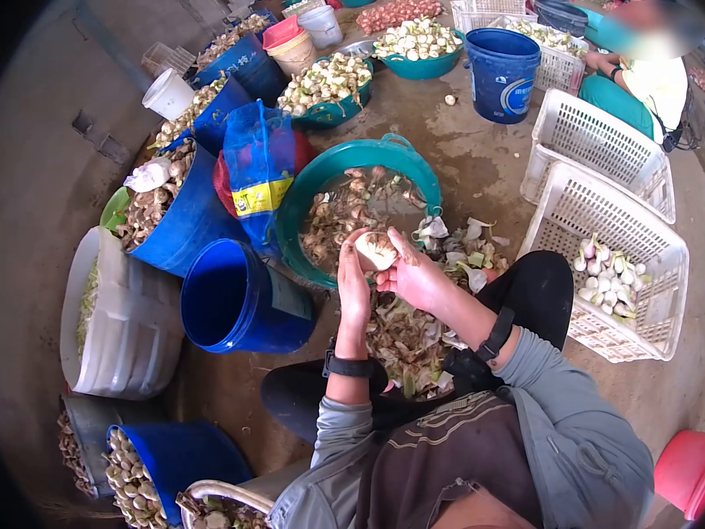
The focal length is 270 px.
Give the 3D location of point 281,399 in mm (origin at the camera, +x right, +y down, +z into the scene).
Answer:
(-133, 243, 437)

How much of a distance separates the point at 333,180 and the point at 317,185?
0.229 feet

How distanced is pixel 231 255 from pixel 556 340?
91.5 centimetres

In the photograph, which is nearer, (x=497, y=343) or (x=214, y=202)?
(x=497, y=343)

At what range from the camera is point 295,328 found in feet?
2.828

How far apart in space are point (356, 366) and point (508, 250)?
733mm

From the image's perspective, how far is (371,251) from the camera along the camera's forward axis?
377mm

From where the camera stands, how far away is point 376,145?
90.4cm

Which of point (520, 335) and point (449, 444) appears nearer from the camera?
point (449, 444)

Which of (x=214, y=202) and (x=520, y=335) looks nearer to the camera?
(x=520, y=335)

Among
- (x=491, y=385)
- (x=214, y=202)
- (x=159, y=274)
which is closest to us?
(x=491, y=385)

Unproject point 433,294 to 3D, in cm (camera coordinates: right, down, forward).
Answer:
(10.7, 3.9, 34.6)

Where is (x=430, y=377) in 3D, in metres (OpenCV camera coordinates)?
(0.217, 0.320, 0.697)

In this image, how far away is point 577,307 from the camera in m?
0.458

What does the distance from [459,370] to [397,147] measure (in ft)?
2.468

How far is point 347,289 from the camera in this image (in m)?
0.367

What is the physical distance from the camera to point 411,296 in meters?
0.388

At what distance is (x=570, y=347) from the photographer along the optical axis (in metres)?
0.621

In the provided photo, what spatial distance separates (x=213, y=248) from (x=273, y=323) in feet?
0.983

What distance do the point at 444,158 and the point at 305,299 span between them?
2.576 ft

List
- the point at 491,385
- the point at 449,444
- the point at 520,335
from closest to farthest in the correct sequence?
1. the point at 449,444
2. the point at 520,335
3. the point at 491,385

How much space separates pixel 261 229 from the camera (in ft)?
3.436

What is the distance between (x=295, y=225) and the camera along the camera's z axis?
0.962 meters
